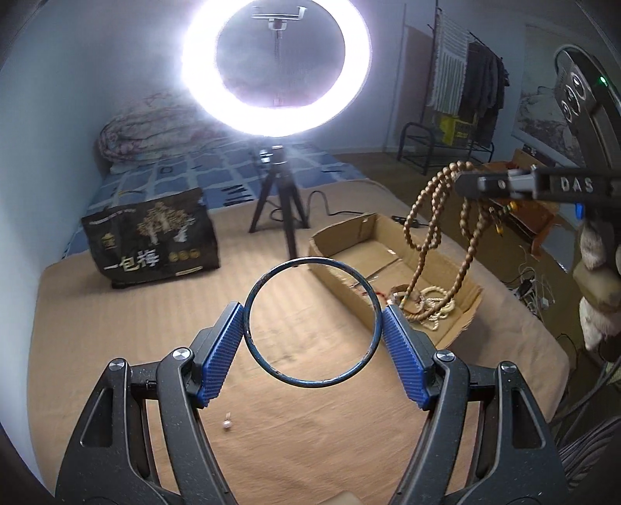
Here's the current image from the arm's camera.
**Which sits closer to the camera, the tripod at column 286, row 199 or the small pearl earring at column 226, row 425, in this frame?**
small pearl earring

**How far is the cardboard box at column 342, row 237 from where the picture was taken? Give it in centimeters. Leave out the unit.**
42.4

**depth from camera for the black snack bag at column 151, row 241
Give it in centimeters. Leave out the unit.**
32.2

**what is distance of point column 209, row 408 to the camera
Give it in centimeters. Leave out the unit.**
21.4

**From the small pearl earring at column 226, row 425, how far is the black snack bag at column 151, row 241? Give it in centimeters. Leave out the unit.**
29.0

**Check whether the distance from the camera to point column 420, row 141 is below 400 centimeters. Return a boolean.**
true

